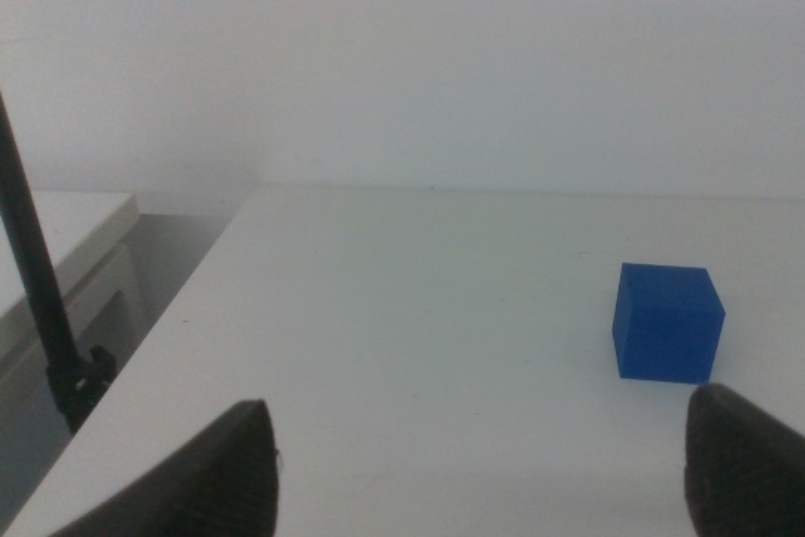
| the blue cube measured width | 6 cm. |
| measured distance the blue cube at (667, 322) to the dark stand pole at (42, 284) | 36 cm. |
